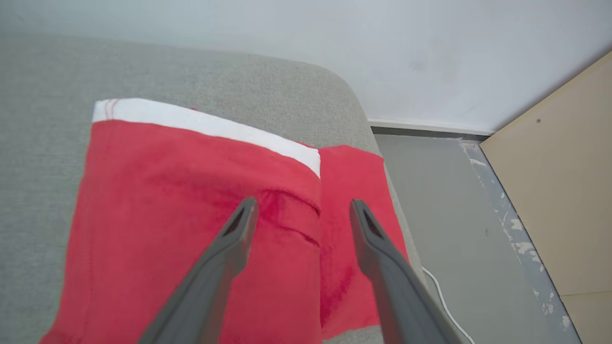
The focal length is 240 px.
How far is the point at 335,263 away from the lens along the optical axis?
0.693ft

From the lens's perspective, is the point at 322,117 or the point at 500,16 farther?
the point at 500,16

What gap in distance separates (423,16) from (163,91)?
1.686 feet

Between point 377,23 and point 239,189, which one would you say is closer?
point 239,189

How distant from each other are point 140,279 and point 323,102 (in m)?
0.28

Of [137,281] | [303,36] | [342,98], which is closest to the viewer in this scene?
[137,281]

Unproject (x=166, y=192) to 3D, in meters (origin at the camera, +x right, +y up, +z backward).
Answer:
(-0.090, -0.014, -0.152)

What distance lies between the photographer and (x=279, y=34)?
46.4 cm

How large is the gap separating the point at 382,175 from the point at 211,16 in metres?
0.40

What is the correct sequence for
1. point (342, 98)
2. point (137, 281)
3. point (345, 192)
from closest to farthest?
point (137, 281)
point (345, 192)
point (342, 98)

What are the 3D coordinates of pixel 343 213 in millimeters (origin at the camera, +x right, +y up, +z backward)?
(38, -43, -236)

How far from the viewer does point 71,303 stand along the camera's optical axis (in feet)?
0.41

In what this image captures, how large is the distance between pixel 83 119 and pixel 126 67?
0.282 feet

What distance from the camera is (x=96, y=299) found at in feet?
0.41

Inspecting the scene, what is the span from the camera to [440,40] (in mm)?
537

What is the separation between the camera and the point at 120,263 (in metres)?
0.13

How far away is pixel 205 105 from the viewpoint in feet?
0.88

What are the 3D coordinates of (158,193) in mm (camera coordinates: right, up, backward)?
(-94, -14, -151)

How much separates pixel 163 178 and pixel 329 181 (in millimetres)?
154

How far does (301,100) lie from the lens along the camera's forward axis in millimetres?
323

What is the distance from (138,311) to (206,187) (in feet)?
0.26

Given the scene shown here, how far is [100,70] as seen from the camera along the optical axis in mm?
255

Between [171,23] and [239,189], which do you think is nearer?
[239,189]
